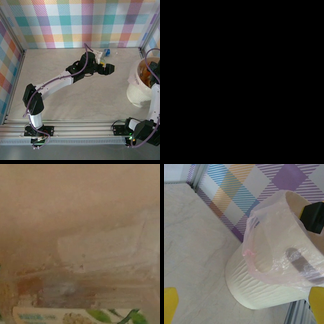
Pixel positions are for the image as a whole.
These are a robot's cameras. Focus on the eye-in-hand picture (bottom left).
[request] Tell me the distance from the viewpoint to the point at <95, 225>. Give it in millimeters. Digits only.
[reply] 162
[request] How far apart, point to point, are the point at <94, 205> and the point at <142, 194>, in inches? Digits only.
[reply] 1.0
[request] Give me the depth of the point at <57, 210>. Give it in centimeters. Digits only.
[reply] 15.8
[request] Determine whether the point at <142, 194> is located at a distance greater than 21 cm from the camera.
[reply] No
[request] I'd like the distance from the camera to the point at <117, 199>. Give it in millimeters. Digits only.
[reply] 147
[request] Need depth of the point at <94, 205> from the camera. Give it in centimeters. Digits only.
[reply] 15.2
